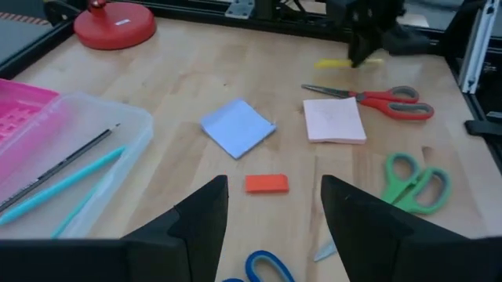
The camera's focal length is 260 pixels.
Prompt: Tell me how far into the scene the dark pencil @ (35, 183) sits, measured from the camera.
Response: Maybe 27.7 cm.

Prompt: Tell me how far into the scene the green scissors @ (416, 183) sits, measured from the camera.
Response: Maybe 29.5 cm.

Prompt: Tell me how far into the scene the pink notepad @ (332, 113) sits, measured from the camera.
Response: Maybe 35.8 cm.

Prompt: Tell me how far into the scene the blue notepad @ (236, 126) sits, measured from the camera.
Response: Maybe 34.7 cm.

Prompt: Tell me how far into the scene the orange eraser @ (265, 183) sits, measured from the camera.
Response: Maybe 29.1 cm.

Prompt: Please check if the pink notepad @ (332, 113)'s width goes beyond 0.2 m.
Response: Nope.

